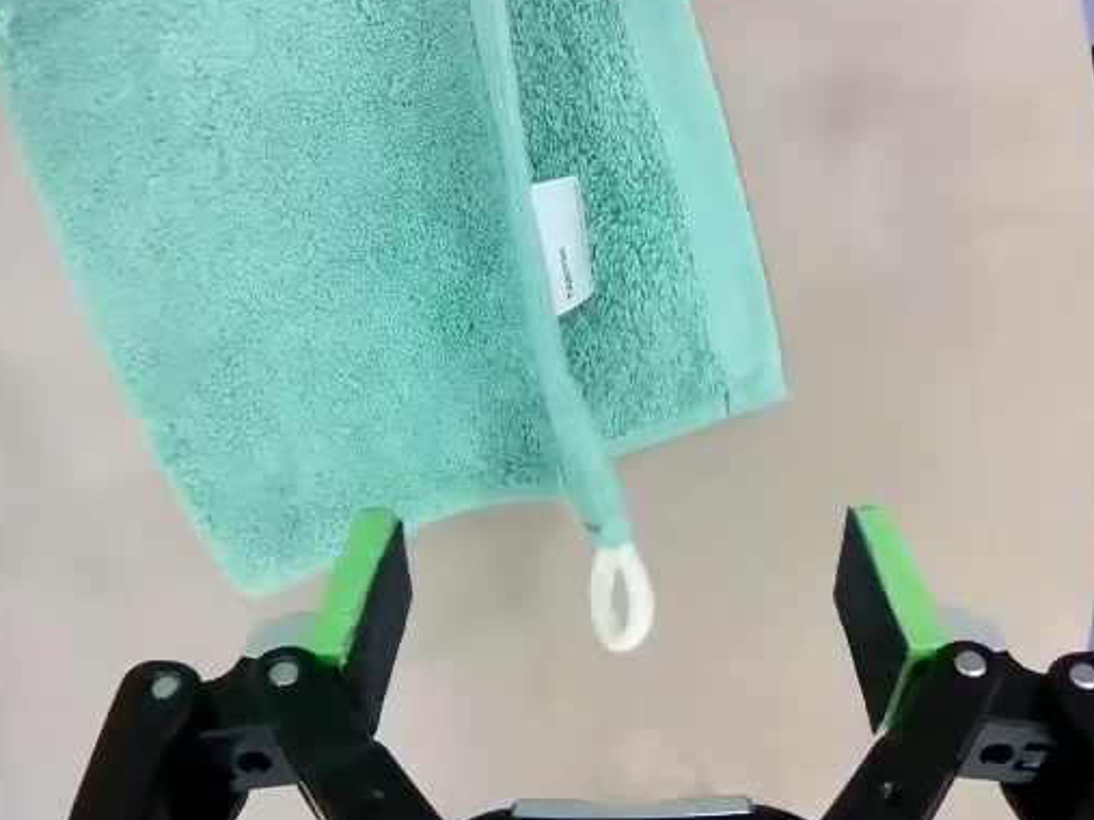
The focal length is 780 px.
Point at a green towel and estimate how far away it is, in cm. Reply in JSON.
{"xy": [301, 33], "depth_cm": 18.0}
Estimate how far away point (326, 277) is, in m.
0.200
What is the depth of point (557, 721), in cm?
25.6
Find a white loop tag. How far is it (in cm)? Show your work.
Position in the image: (622, 562)
Endpoints: (590, 601), (652, 595)
Apparent size = √((652 − 590)² + (601 − 595)²) = 62 px
Actual size ≈ 2.0 cm
Depth = focal length × actual size / apparent size = 780 × 2.0 / 62 = 25.2 cm
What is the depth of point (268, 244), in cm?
19.5
